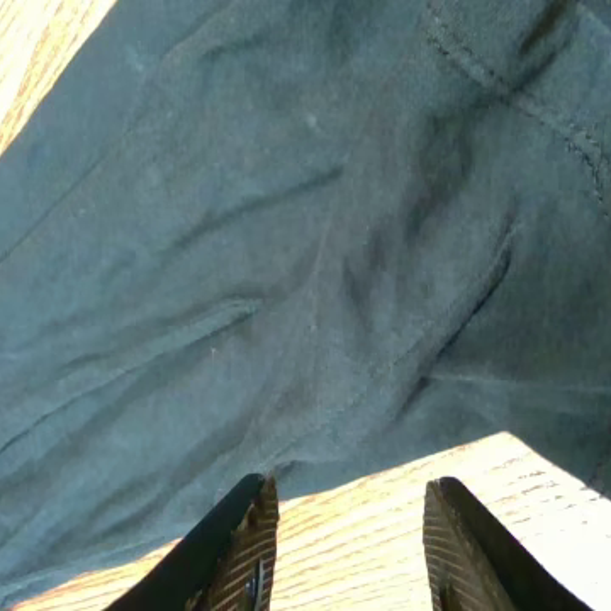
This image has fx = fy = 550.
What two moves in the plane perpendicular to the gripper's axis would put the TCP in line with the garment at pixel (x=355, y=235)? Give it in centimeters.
Right by 0.2 cm, up by 2.5 cm.
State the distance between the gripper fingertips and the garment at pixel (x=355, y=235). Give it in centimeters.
Approximately 7.7 cm.
